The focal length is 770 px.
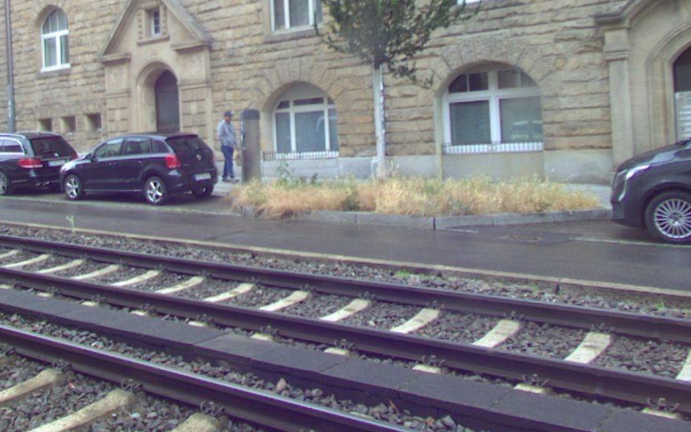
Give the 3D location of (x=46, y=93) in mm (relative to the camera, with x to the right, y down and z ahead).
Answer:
(-9548, -3767, 23333)

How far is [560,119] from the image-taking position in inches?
614

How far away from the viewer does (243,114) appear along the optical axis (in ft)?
63.4

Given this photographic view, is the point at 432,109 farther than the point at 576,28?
Yes

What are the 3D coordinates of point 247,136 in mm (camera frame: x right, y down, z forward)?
(-2113, -1655, 16476)

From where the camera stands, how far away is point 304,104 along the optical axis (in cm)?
1941

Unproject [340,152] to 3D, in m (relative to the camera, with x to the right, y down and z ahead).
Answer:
(-0.15, -1.44, 18.08)

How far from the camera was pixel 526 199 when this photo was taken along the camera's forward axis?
1249 cm

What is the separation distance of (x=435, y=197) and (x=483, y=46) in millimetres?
4870

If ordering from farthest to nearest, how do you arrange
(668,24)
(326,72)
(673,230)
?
(326,72)
(668,24)
(673,230)

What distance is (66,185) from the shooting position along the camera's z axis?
644 inches

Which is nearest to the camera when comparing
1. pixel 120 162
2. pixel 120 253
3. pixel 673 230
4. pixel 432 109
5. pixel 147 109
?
pixel 120 253

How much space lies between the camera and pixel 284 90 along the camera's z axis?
19.1 meters

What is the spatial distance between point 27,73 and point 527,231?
18.3 m

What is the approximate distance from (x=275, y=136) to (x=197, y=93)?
2.37 m

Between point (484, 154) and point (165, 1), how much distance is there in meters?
9.27

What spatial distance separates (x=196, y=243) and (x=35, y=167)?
379 inches

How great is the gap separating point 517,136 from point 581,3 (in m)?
2.89

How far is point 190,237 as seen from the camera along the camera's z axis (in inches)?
426

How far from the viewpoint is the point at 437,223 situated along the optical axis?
11843 mm

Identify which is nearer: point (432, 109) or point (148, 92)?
point (432, 109)

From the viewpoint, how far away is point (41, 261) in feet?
30.5
